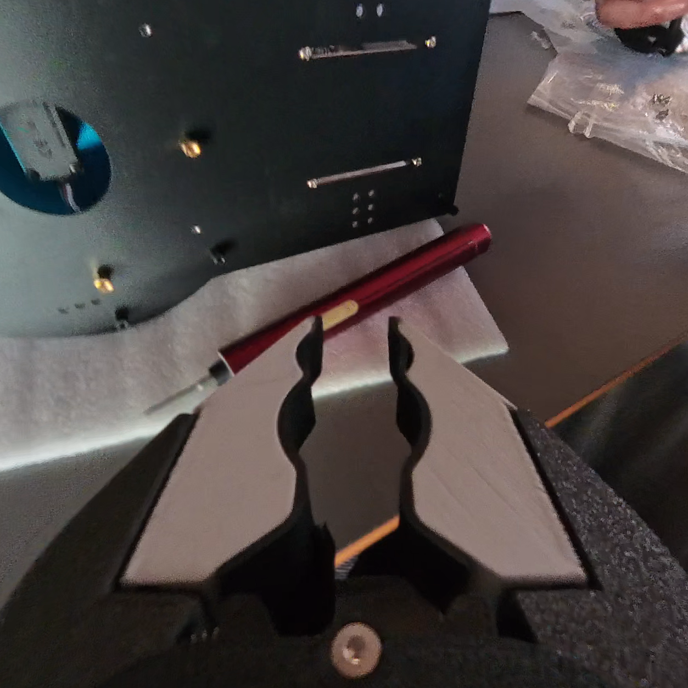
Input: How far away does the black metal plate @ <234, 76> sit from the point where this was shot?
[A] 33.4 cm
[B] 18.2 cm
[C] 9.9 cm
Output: [B]
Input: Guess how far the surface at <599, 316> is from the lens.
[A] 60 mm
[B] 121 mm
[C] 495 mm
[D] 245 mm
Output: [D]
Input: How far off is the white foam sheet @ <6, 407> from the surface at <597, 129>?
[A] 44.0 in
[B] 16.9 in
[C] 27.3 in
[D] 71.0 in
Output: [B]
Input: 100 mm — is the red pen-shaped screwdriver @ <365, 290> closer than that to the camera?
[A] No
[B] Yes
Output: [A]
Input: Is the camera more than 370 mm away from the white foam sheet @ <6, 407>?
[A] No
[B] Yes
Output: [A]
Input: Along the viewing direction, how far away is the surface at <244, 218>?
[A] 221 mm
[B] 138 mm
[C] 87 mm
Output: [A]
